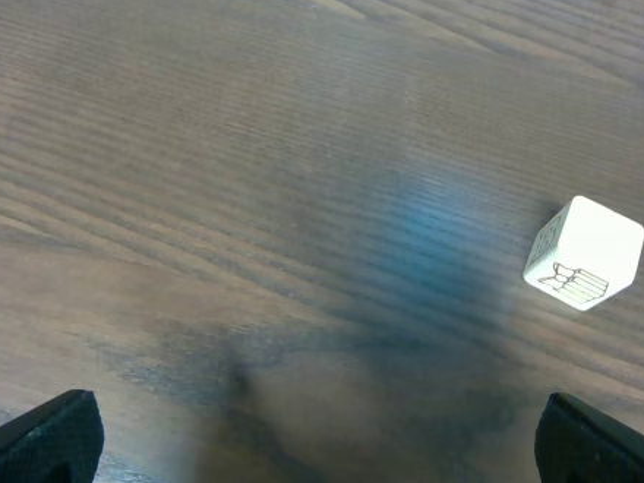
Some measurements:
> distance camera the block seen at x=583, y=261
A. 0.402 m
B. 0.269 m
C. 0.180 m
C.
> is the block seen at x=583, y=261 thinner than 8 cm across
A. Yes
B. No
A.
